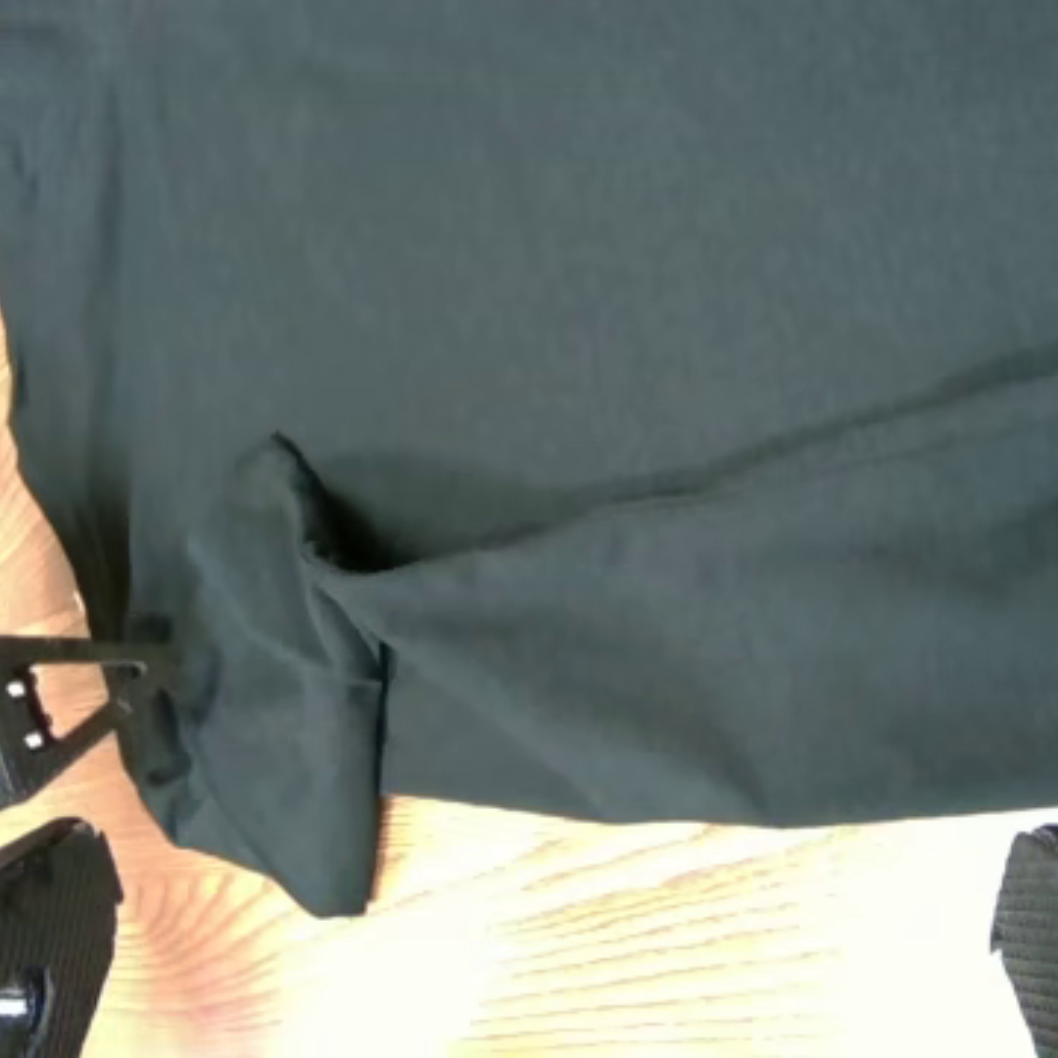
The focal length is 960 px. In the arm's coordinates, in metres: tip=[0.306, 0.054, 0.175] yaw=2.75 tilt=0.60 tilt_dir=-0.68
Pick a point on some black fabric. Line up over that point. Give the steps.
Black fabric: at (868, 357)
Spot straight below the gripper: (951, 506)
Offset right in the image ≈ -0.023 m
Offset up in the image ≈ 0.036 m
Image right, in the arm's axes = (cos(yaw), sin(yaw)) = (cos(2.75), sin(2.75)) = (-0.924, 0.382)
Image up, in the arm's axes = (-sin(yaw), cos(yaw)) = (-0.382, -0.924)
Move = offset right × image right + offset up × image up = -0.023 × (-0.924, 0.382) + 0.036 × (-0.382, -0.924) = (0.008, -0.042) m
Goal = tip + move = (0.306, 0.054) + (0.008, -0.042) = (0.314, 0.012) m
Distance to move = √(0.008² + (-0.042)²) = 0.043 m
Lined up to begin with (within 0.02 m)? 0.043 ≥ 0.02, so no
